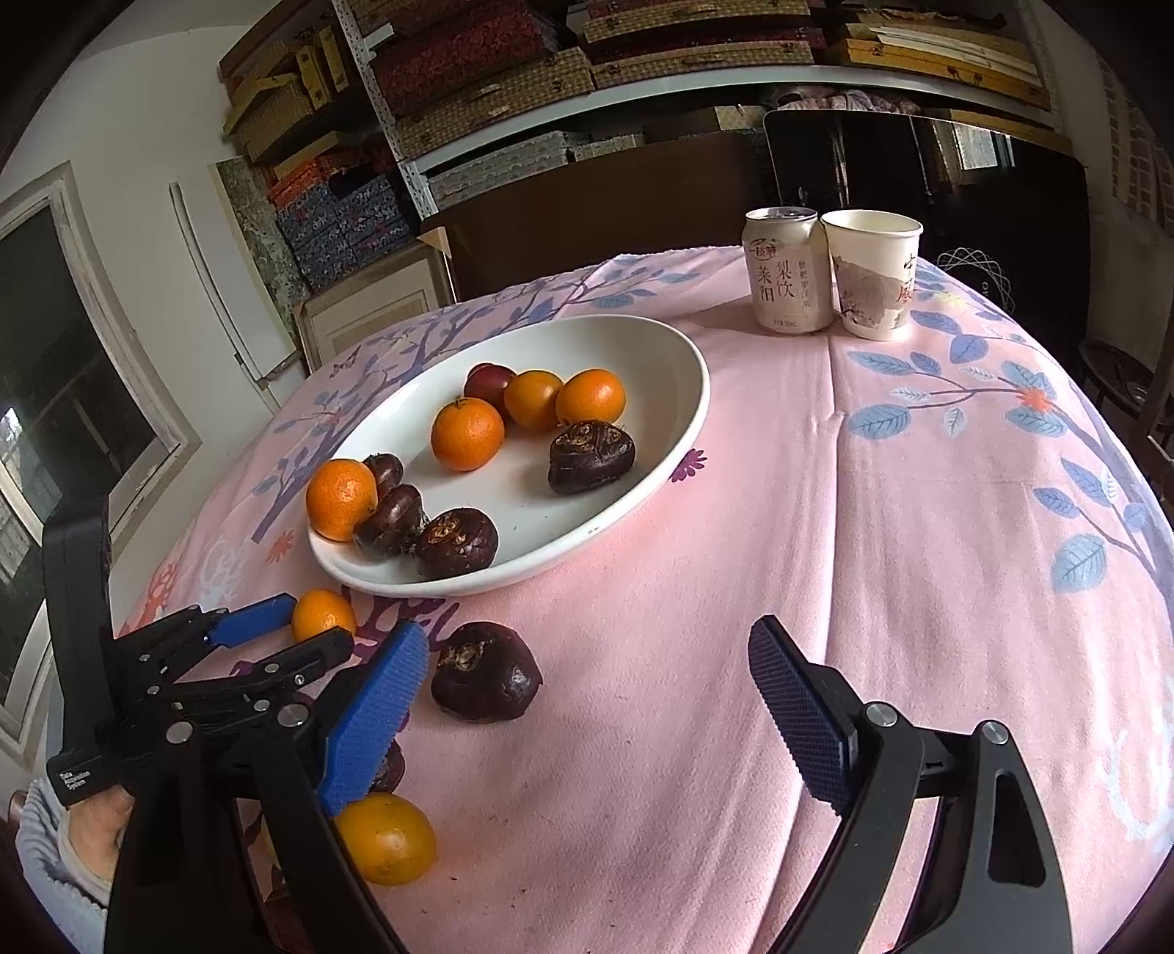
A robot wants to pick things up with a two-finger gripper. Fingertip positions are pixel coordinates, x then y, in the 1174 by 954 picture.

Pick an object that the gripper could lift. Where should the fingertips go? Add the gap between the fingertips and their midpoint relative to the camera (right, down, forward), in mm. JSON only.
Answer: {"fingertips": [[409, 702], [597, 648]], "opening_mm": 87, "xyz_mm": [-38, 72, 168]}

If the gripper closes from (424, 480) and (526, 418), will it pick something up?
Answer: No

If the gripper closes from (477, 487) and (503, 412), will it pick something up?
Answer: No

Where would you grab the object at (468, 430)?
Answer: [[434, 462], [524, 441]]

